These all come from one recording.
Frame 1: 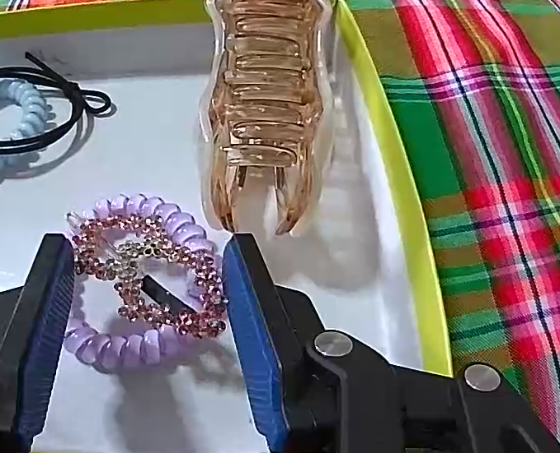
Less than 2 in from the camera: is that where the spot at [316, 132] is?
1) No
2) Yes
1) No
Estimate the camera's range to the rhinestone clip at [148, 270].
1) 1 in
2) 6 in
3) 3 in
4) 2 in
2) 6 in
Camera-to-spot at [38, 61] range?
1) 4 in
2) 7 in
2) 7 in
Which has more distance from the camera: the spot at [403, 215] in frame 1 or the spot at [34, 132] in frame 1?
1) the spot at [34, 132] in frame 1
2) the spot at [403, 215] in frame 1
1) the spot at [34, 132] in frame 1
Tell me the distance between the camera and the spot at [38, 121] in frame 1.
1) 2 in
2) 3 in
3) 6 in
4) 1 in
3) 6 in
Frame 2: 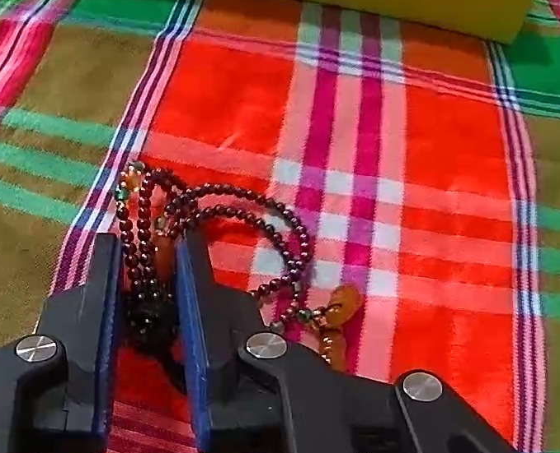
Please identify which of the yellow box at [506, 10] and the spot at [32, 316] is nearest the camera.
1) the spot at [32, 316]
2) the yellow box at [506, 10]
1) the spot at [32, 316]
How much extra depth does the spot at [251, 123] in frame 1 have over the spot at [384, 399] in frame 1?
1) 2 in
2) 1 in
1) 2 in
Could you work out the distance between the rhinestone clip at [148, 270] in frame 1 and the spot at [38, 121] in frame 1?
3 in
